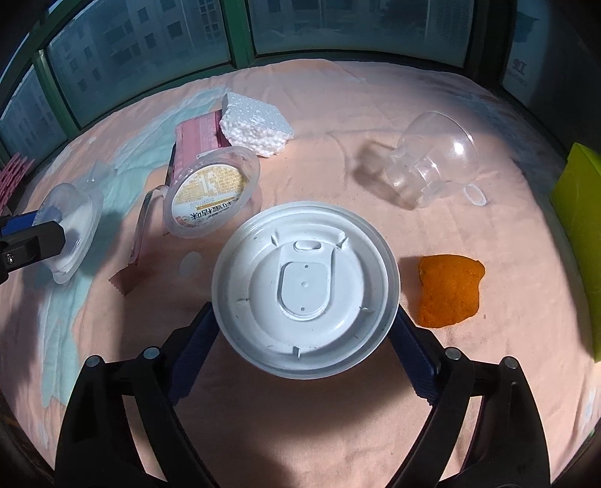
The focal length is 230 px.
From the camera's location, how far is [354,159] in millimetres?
182

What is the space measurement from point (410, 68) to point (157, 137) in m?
0.50

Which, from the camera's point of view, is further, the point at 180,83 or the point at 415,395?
the point at 180,83

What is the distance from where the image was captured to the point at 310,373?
87mm

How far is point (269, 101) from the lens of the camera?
0.862 ft

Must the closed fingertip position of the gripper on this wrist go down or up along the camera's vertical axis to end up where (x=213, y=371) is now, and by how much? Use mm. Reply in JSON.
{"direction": "down", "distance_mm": 32}

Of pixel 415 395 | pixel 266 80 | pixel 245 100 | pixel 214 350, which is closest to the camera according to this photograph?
pixel 415 395

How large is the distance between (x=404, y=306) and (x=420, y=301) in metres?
0.01

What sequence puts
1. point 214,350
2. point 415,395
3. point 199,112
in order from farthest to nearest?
point 199,112 → point 214,350 → point 415,395

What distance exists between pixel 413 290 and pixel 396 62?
538 millimetres

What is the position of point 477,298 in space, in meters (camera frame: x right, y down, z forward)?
(0.099, 0.031, 0.100)

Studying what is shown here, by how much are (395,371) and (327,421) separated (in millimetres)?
42

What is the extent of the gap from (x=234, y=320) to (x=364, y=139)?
0.621 ft

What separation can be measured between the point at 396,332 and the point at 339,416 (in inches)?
1.97

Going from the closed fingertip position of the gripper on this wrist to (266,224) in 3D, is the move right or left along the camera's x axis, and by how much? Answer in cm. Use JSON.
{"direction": "left", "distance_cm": 1.9}

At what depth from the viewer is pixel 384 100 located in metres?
0.25

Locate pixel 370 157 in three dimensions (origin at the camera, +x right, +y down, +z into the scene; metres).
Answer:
(0.058, -0.073, 0.183)

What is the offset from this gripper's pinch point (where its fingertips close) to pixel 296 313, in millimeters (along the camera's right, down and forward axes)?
(-4, -3, -24)

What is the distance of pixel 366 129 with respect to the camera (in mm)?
209

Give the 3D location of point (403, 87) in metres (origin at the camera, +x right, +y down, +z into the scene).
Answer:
(0.161, -0.248, 0.282)

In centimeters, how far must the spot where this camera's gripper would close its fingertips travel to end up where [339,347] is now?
3.9

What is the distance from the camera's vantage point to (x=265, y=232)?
0.386ft

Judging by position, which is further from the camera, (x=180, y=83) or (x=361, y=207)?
(x=180, y=83)

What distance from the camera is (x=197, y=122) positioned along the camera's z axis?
0.18 m

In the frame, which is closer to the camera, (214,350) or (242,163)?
(214,350)

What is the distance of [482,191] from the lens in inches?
6.15

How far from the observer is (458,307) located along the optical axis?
99mm
